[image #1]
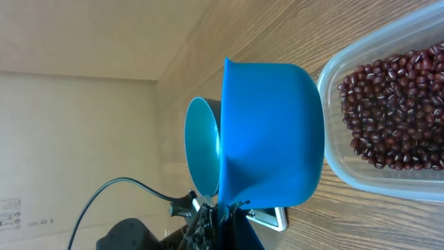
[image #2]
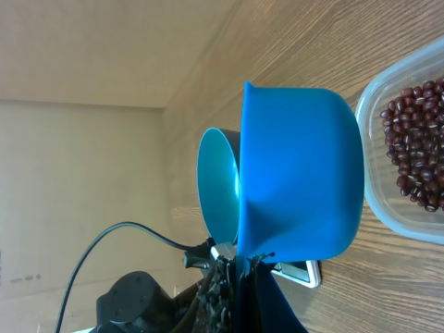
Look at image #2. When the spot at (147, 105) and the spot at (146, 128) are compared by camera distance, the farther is the spot at (146, 128).
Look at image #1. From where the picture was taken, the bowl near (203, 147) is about 49.3 centimeters away.
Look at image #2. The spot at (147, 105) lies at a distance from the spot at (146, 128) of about 24.3 centimeters.
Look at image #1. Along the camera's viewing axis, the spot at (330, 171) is 30.5 centimeters out.
